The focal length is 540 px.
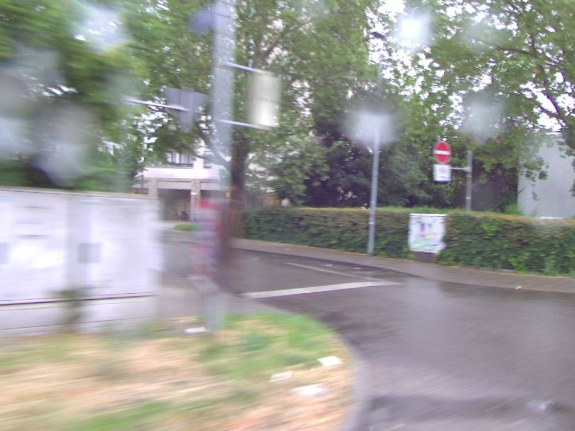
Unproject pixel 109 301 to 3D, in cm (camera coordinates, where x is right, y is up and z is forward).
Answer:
(-192, -90, 589)

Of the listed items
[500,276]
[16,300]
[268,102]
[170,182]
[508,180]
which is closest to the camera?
[16,300]

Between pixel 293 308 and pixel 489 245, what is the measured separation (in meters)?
8.40

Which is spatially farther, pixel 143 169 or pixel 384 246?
pixel 143 169

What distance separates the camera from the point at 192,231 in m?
28.5

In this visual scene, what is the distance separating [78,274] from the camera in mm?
5655

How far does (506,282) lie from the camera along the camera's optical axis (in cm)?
1264

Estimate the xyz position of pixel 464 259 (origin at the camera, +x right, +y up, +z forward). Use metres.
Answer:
(5.08, -1.21, 15.24)

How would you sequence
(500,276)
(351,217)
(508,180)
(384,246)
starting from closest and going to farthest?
1. (500,276)
2. (384,246)
3. (351,217)
4. (508,180)

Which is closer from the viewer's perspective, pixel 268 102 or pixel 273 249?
pixel 268 102

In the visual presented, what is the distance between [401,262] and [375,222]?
284 cm

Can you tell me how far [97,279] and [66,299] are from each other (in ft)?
1.16

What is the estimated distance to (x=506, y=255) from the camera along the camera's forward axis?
47.4 feet

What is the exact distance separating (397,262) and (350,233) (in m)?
3.89

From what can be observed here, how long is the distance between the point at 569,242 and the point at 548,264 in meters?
0.96

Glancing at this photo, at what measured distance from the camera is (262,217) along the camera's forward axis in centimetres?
2385

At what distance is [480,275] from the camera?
1362 centimetres

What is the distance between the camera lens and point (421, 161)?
32288mm

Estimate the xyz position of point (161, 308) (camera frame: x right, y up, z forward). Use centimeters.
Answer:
(-172, -123, 742)

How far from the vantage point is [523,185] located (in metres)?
33.0

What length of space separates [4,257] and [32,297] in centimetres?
46

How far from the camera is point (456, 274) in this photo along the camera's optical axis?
13.8 m

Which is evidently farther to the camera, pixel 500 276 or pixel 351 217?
pixel 351 217
